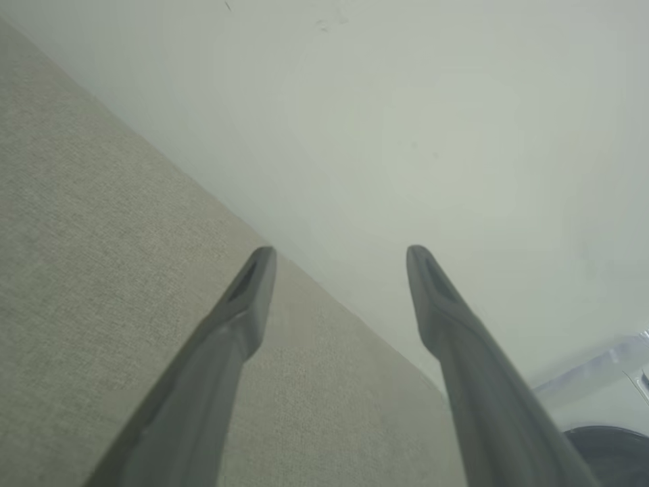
In the comparison between pixel (340, 235) and pixel (95, 23), the closer to the camera is pixel (95, 23).
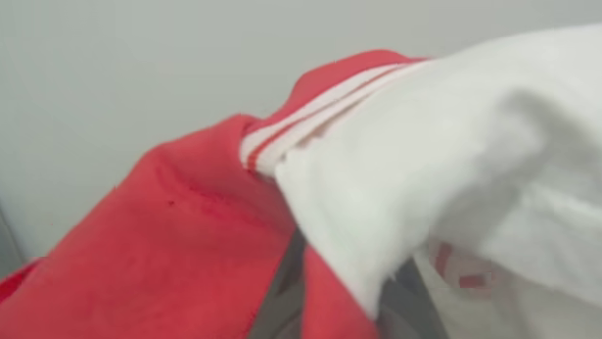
In the comparison between pixel (127, 1) and pixel (25, 148), the closer to the camera is pixel (127, 1).
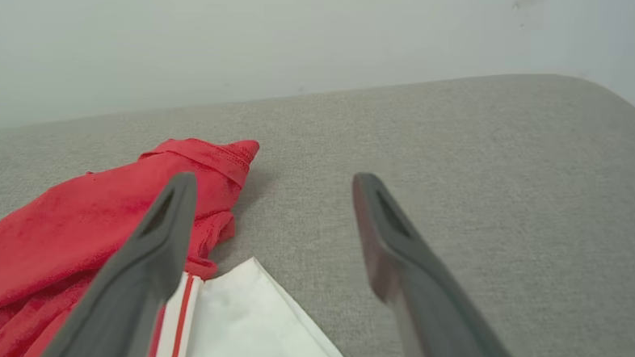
In the comparison between pixel (212, 65) and pixel (494, 177), the closer to the camera is pixel (494, 177).
